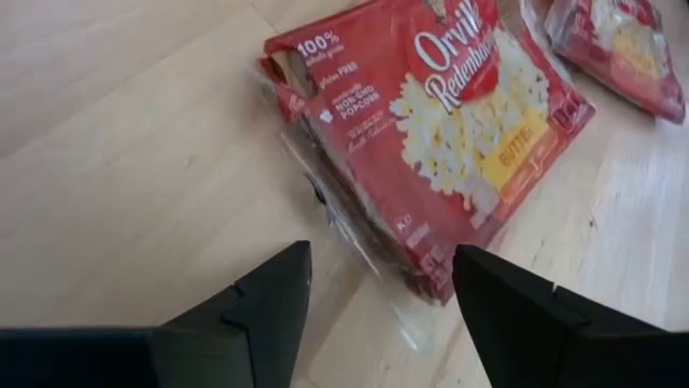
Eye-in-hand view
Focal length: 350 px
Starting from the middle of the photo, should the arm slide left or right to touch the red food packet at (448, 113)?
(A) left
(B) right
B
From the camera's view, the red food packet at (448, 113) is not on which side of the red popcorn packet at (606, 36): right or left?
(A) left
(B) right
B
Is the gripper's horizontal pixel coordinate larger or smaller than the red popcorn packet at (606, 36)'s, when x is measured from the left edge of the camera image?
(A) smaller
(B) larger
A
If a depth image from this camera shows near things brighter, would the red food packet at (448, 113) appear darker than the red popcorn packet at (606, 36)?
(A) yes
(B) no
B
